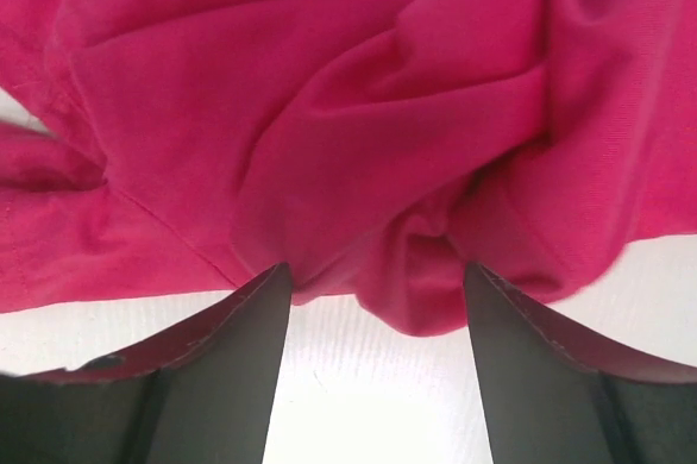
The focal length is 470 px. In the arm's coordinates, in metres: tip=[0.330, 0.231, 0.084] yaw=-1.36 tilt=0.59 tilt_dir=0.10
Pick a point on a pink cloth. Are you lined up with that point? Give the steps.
Pink cloth: pixel (377, 108)
Where the gripper would land: (373, 253)
Offset right in the picture ≈ 0.002 m
Offset up in the picture ≈ 0.052 m
Picture right, in the arm's axes = (cos(yaw), sin(yaw)) = (cos(-1.36), sin(-1.36)) = (0.209, -0.978)
Picture up, in the arm's axes = (-sin(yaw), cos(yaw)) = (0.978, 0.209)
Move = offset right × picture right + offset up × picture up = 0.002 × (0.209, -0.978) + 0.052 × (0.978, 0.209) = (0.051, 0.009) m
Target = tip + move = (0.330, 0.231) + (0.051, 0.009) = (0.381, 0.240) m
Length of the move = √(0.051² + 0.009²) = 0.052 m
Lined up (within 0.02 m)? 0.052 ≥ 0.02, so no
